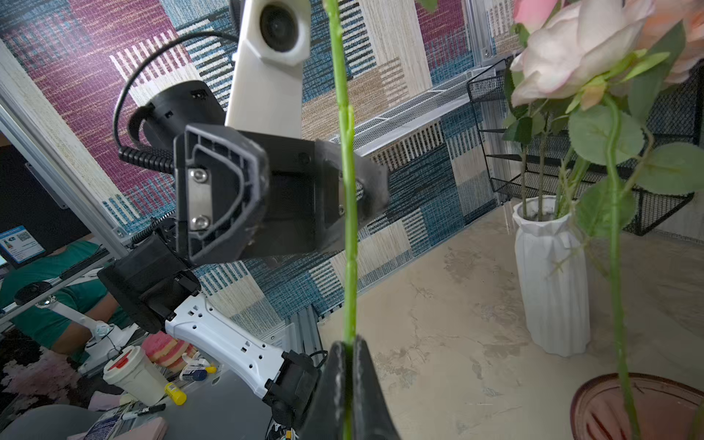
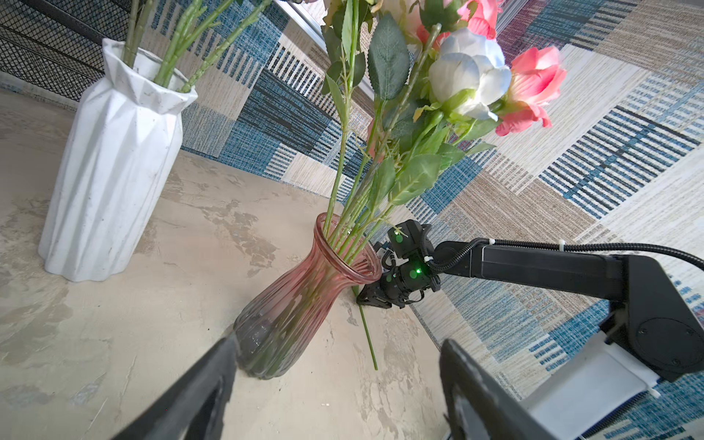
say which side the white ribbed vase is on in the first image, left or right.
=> right
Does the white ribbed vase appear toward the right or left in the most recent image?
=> left
